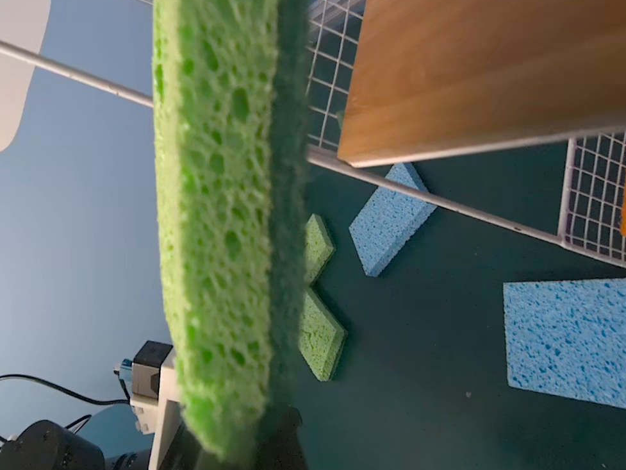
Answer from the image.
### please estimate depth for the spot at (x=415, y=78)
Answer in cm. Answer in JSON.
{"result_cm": 16.7}

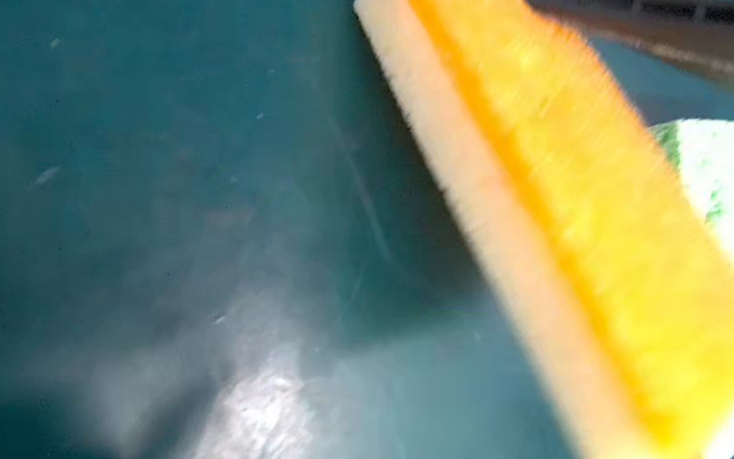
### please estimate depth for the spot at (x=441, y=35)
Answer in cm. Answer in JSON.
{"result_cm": 13.5}

